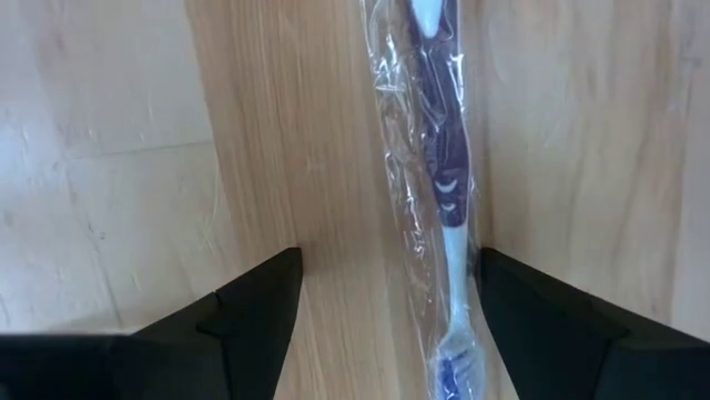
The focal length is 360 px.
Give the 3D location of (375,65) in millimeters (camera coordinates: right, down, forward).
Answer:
(4, -29, 76)

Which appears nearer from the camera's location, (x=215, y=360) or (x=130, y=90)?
(x=215, y=360)

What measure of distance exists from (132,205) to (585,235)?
0.354 feet

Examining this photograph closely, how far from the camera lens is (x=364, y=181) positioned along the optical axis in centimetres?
8.2

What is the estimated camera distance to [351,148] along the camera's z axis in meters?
0.080

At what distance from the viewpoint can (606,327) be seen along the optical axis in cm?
6.0

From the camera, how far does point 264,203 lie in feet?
0.278

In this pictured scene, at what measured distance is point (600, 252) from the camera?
8.4 centimetres

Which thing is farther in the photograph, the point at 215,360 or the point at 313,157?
the point at 313,157

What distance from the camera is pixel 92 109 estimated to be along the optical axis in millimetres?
80

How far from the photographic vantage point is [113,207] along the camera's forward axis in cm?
8.7

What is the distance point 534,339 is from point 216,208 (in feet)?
0.248

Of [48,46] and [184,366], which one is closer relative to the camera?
[184,366]

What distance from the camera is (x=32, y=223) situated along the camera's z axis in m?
0.089

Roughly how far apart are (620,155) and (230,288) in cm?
8.9

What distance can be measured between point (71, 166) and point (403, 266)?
8.3cm

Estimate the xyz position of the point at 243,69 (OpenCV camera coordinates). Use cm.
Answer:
(-2.4, -2.8, 7.6)

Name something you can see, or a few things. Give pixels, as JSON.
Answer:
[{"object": "wrapped toothbrush", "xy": [445, 190]}]
